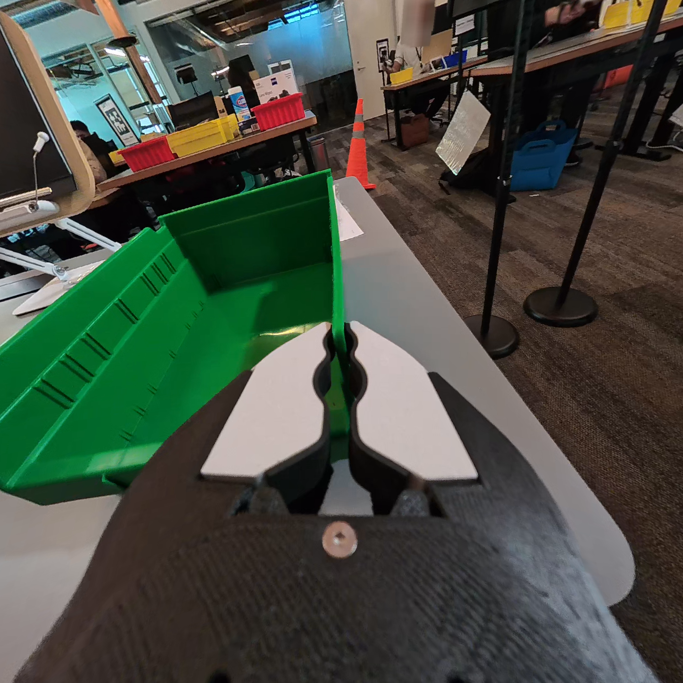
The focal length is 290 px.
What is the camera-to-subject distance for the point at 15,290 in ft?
2.02

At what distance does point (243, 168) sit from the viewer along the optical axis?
64.64 inches

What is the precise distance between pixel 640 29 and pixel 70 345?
2497 millimetres

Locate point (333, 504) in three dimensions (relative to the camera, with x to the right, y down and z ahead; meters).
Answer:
(-0.004, 0.092, 0.162)

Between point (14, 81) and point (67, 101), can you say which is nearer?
point (14, 81)

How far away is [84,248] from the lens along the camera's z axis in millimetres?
2151

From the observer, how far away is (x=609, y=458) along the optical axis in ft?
2.53

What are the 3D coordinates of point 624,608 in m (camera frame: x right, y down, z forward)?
(0.573, 0.540, 0.580)

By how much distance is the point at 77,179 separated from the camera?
0.40 metres

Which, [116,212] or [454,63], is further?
[454,63]

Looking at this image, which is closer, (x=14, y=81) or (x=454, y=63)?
(x=14, y=81)

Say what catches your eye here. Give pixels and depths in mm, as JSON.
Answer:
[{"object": "empty green plastic bin", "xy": [155, 343], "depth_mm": 271}, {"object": "grey table", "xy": [406, 295], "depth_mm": 289}]

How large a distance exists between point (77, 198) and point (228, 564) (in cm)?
55.6

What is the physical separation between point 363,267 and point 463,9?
2.418ft

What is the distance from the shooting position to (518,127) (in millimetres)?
2077

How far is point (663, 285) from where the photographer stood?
1.16 m

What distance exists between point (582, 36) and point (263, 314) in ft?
8.93

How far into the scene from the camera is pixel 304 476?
7.1 centimetres
